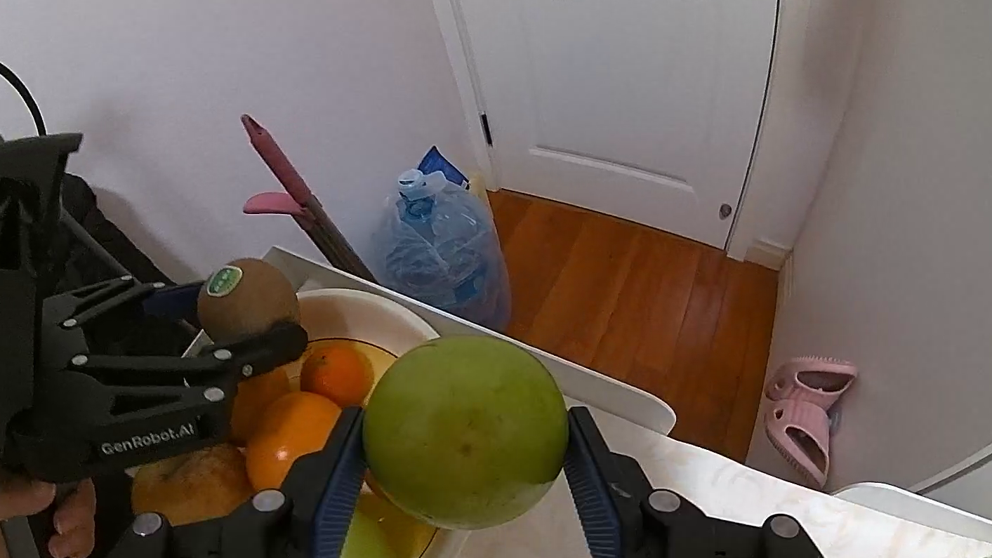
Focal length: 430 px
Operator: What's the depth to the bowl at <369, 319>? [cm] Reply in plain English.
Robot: The depth of the bowl at <369, 319> is 23.8 cm.
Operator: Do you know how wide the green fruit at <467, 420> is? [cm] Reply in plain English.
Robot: Width-wise, the green fruit at <467, 420> comes in at 4.9 cm.
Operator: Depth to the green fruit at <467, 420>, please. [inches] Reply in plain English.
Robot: Measured from the camera, the green fruit at <467, 420> is 3.5 in away.
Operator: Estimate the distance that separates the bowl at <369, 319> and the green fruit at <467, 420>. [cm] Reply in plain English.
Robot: In the real scene, the bowl at <369, 319> and the green fruit at <467, 420> are separated by 15.9 cm, point to point.
